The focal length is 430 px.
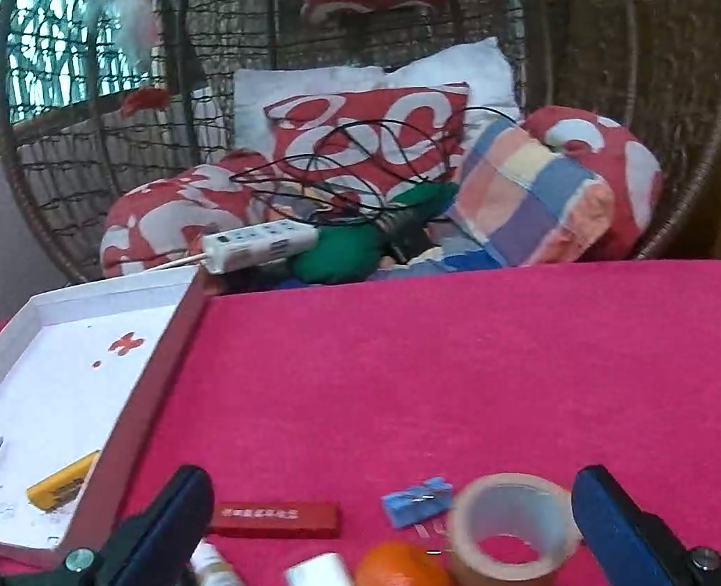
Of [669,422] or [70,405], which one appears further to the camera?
[70,405]

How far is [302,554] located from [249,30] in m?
0.956

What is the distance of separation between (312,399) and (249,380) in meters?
0.057

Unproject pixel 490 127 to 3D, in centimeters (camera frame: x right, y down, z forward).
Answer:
(19.4, -25.9, 60.7)

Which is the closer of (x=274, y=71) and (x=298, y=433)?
(x=298, y=433)

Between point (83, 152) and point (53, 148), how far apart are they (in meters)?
0.063

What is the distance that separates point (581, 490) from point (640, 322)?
0.873 feet

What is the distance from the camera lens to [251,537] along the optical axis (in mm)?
195

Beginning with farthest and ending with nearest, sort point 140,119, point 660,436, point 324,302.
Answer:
point 140,119
point 324,302
point 660,436

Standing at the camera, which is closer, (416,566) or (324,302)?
(416,566)

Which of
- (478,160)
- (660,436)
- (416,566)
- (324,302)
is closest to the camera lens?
(416,566)

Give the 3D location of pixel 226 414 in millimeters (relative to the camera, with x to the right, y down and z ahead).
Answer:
(-94, 82, 281)

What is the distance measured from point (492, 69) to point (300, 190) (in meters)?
0.439

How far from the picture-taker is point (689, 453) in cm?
18.5

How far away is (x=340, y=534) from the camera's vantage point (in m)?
0.193

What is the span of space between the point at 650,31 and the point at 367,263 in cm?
54.8

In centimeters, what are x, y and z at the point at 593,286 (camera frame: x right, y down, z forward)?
(20.7, -1.1, 34.5)

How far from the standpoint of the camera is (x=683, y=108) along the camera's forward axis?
0.394 meters

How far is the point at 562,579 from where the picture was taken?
0.488ft

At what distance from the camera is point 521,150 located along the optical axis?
1.598 ft

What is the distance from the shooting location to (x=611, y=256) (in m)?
0.368

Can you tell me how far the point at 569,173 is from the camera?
1.248 feet

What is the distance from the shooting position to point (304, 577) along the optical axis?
15.1 centimetres
